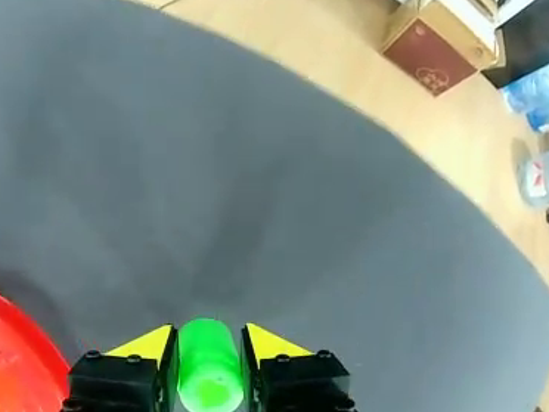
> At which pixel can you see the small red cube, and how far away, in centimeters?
Not visible
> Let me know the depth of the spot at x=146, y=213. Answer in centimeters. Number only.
15.7
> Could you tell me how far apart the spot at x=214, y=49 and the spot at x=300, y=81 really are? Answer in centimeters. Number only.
5.6
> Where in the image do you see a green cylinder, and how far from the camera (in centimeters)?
x=210, y=366, 9.6 centimeters
